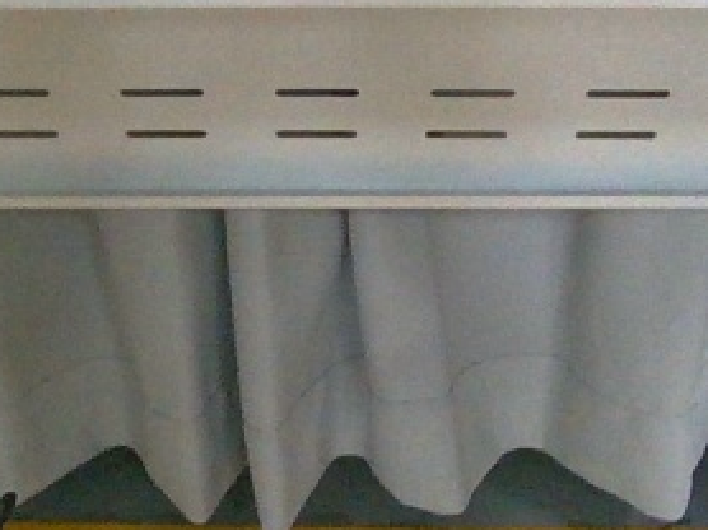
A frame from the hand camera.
From the camera, how far is pixel column 574, row 444? A rough figure will do.

70 cm.

From this vantage point, how far off is pixel column 120, row 429? A rough figure will do.

81 cm.

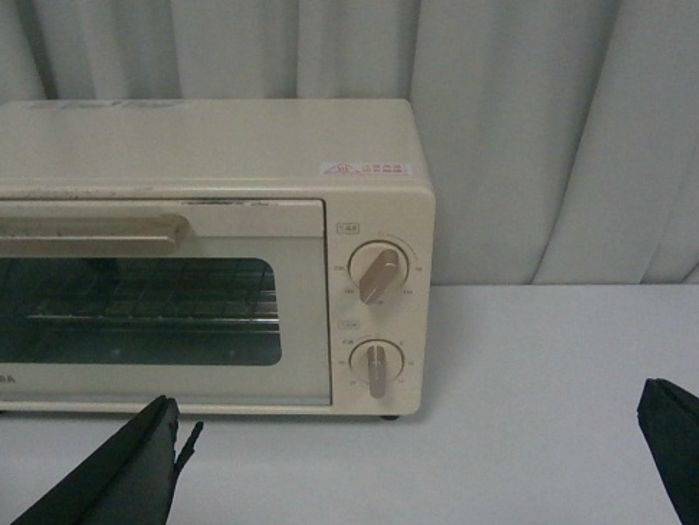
From the camera, how far is pixel column 140, row 207? A rough figure will do.

33 cm.

From this vantage point, how far off is pixel column 386, row 274? A rough figure will do.

34 cm.

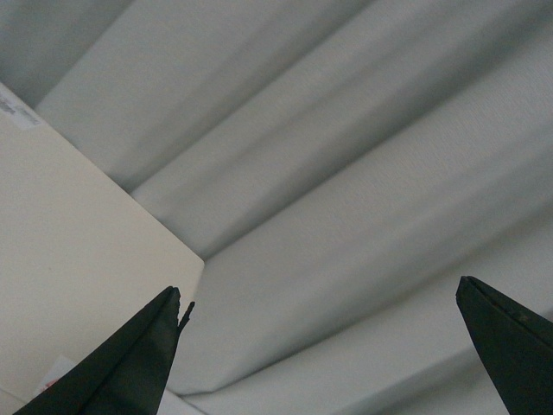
From the camera, how far is pixel column 520, row 67? A rough figure will do.

25 cm.

From this vantage point, how far off is pixel column 375, row 161? A rough figure will do.

29 cm.

